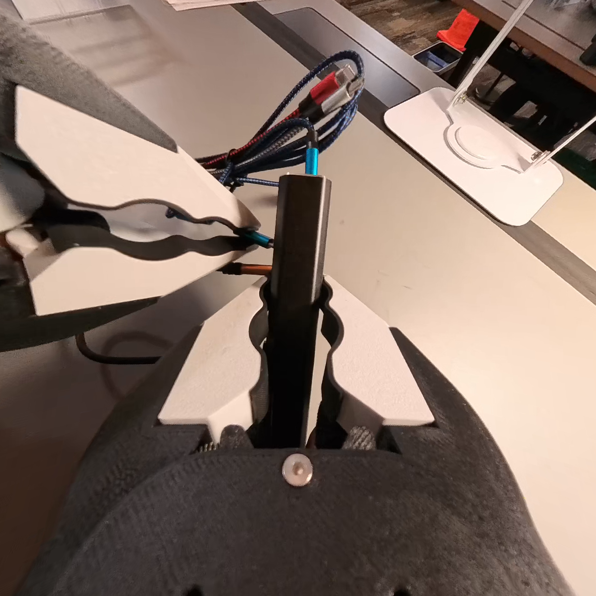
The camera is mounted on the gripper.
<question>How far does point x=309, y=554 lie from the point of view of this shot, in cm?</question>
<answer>The camera is 4.1 cm from point x=309, y=554.</answer>
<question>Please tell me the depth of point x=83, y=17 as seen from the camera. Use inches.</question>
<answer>About 12.7 in.</answer>
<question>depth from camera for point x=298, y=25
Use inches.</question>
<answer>It's about 15.7 in away.</answer>
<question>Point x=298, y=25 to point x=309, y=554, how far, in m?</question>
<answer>Looks like 0.595 m.</answer>
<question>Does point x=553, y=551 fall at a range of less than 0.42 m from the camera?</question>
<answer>yes</answer>
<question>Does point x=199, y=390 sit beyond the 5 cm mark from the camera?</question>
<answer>yes</answer>
